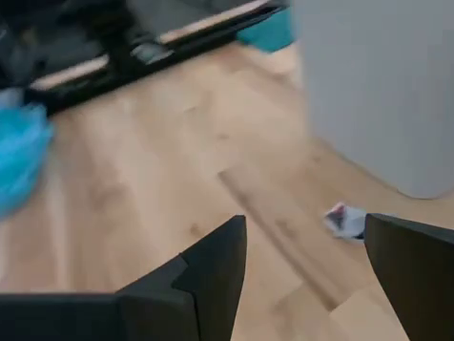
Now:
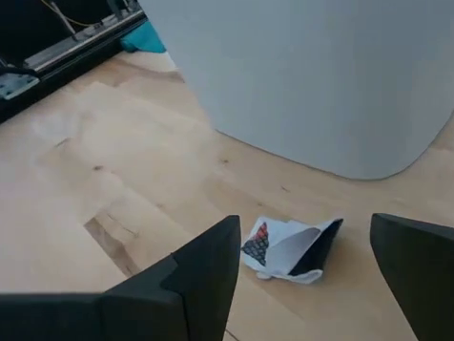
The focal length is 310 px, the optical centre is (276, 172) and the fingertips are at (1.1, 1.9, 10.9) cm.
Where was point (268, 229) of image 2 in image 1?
[345, 210]
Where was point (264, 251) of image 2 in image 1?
[341, 221]
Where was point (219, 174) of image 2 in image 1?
[310, 167]
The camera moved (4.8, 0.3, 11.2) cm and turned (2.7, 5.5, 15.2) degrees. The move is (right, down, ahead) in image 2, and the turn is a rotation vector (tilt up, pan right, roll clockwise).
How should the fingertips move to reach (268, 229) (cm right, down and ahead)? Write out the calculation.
Match in image 1: (345, 210)
Lens distortion: small
With the camera's turn undone = (345, 210) rotated by (-2.7, -5.5, -15.2) degrees = (324, 209)
Disparity in x = 324 - 268 = 56 px
Pixels from centre = 324 - 276 = 48 px
Depth = (focal length · move right - pixels from centre · move ahead) / disparity = (310 · 4.8 - 48 · 11.2) / 56 = (1488 - 537.6) / 56 = 950.4 / 56 = 17.0 cm
Right of the camera = (x - centre x) · depth / focal length = (268 - 276) · 17.0 / 310 = -0.4 cm
Down from the camera = (y - centre y) · depth / focal length = (229 - 172) · 17.0 / 310 = 3.1 cm
Offset = (right, down, depth) - fingertips = (-0.4, 3.1, 17.0) - (1.1, 1.9, 10.9) = (-1.5, 1.2, 6.1) cm
If I closed now, would that point be between the fingertips? no
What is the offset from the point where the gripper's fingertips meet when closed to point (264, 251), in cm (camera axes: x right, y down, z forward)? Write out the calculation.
Match in image 1: (341, 221)
Lens distortion: small
With the camera's turn undone = (341, 221) rotated by (-2.7, -5.5, -15.2) degrees = (323, 220)
Disparity in x = 323 - 264 = 59 px
Pixels from centre = 323 - 276 = 47 px
Depth = (focal length · move right - pixels from centre · move ahead) / disparity = (310 · 4.8 - 47 · 11.2) / 59 = (1488 - 526.4) / 59 = 961.6 / 59 = 16.3 cm
Right of the camera = (x - centre x) · depth / focal length = (264 - 276) · 16.3 / 310 = -0.6 cm
Down from the camera = (y - centre y) · depth / focal length = (251 - 172) · 16.3 / 310 = 4.2 cm
Offset = (right, down, depth) - fingertips = (-0.6, 4.2, 16.3) - (1.1, 1.9, 10.9) = (-1.7, 2.3, 5.4) cm
If I closed now, would that point be between the fingertips? no
